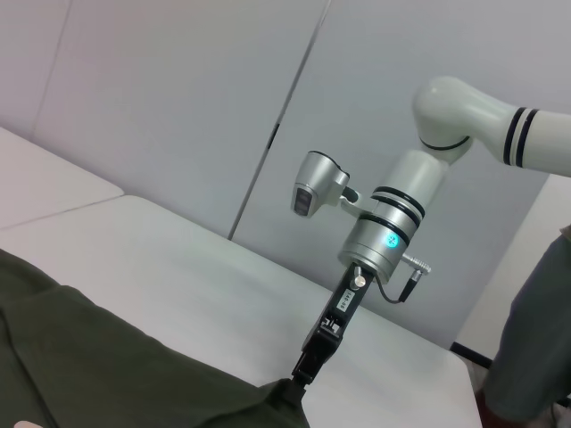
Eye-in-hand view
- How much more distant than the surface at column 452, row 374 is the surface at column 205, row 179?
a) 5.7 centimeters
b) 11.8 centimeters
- b
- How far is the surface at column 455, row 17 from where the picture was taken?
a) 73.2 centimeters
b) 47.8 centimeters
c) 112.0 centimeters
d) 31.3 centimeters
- a
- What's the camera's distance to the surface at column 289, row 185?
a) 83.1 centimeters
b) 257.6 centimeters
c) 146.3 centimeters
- a
